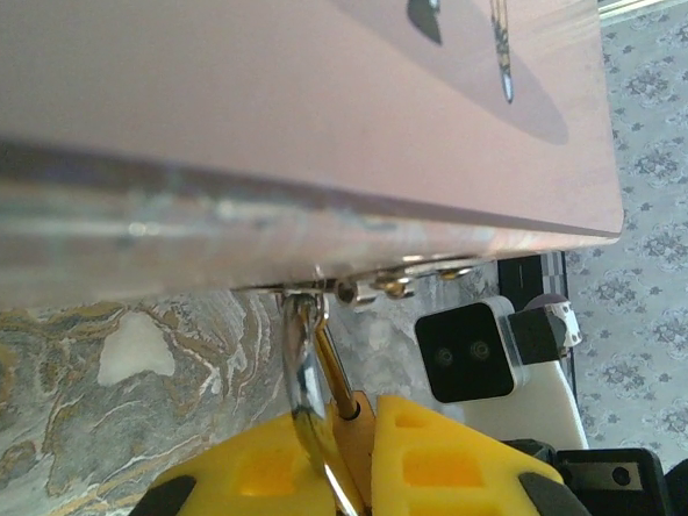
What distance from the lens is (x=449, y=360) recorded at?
0.206m

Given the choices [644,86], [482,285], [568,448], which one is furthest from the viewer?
[644,86]

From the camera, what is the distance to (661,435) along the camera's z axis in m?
0.581

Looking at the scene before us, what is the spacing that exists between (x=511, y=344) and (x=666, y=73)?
0.628 meters

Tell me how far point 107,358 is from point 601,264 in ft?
2.200

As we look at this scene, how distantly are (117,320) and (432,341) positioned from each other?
5.46 inches

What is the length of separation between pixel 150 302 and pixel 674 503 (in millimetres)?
229

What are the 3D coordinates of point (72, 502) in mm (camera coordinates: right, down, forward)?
(-60, 54, 101)

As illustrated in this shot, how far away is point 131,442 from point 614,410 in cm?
66.8

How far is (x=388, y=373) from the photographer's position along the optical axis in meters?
0.233

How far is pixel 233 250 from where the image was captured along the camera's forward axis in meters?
0.040

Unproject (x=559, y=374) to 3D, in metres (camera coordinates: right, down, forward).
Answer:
(0.093, 0.050, 0.195)

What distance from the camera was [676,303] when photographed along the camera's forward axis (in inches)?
22.98

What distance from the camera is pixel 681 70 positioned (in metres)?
0.603

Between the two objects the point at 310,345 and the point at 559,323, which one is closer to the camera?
the point at 310,345

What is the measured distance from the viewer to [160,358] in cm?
12.2

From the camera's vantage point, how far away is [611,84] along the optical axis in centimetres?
64.8

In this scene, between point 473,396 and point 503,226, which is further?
point 473,396

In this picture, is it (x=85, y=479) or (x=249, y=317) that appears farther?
(x=249, y=317)

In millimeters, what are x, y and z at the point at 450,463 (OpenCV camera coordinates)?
(16, 30, 67)

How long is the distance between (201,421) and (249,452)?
0.071 meters

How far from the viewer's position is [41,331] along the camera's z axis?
0.098 metres

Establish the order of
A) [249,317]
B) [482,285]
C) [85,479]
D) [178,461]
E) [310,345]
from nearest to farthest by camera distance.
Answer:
[310,345]
[85,479]
[178,461]
[249,317]
[482,285]
